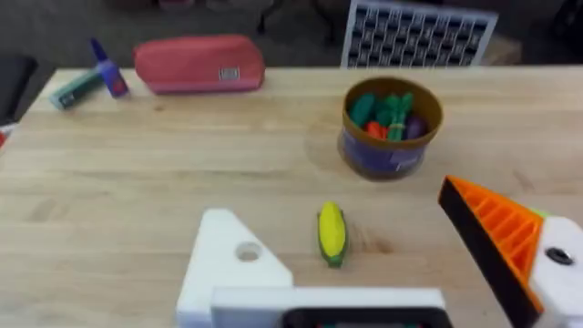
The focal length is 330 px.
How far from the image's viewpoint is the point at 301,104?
621 millimetres

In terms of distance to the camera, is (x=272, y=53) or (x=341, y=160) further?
(x=272, y=53)

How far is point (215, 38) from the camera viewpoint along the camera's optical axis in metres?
0.594

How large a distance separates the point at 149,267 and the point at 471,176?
1.580ft

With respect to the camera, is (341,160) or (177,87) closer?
(341,160)

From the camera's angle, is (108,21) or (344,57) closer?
(344,57)

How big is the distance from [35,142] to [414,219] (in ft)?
2.063

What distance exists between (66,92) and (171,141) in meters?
0.239

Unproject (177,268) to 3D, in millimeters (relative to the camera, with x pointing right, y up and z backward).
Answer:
(-144, -130, -428)

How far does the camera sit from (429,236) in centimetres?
45.0

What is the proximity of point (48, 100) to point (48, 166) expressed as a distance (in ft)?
0.576

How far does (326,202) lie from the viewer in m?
0.461

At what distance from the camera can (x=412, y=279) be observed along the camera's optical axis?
415 mm

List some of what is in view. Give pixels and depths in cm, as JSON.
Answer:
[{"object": "bucket", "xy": [392, 128], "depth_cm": 47.1}, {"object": "red pouch", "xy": [199, 63], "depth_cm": 60.4}]

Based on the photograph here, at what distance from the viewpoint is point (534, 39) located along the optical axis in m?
2.381

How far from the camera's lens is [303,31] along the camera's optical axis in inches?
99.55

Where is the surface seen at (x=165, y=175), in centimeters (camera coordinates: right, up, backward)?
(-19.4, -1.2, -52.1)

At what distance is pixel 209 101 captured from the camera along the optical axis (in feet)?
2.064
